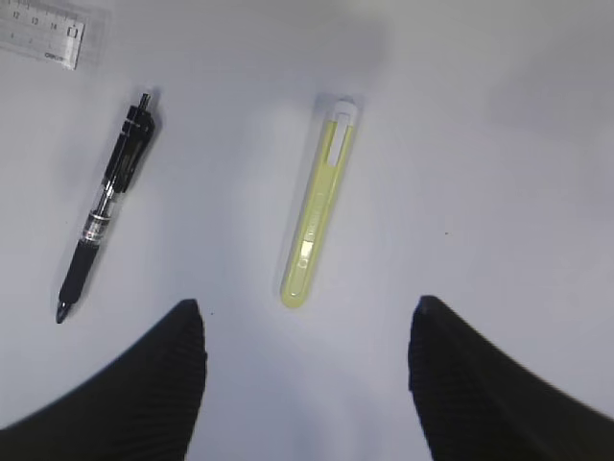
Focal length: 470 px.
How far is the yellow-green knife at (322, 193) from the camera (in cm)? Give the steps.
True span ≈ 12.8 cm
Edge pixels: (292, 307), (347, 99)
Span in pixels = √((347 - 292)² + (307 - 99)²) = 215 px
Distance = focal length × true span / span in pixels = 470 × 12.8 / 215 = 28.0 cm
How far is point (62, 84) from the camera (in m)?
0.267
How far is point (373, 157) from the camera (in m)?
0.280
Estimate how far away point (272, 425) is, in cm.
31.2
